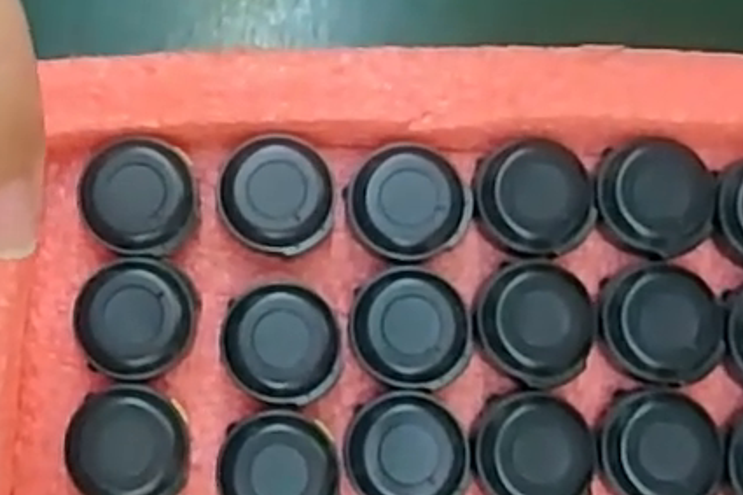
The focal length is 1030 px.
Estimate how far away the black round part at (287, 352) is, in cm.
25.7
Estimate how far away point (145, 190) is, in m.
0.255
